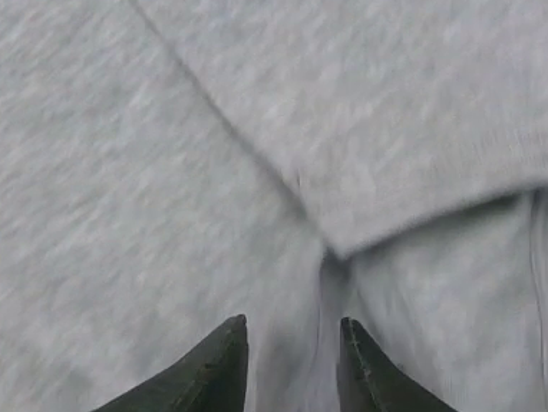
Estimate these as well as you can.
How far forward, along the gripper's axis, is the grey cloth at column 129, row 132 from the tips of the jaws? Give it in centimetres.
6.0 cm
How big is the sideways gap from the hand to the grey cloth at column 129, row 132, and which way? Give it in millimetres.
51 mm to the left
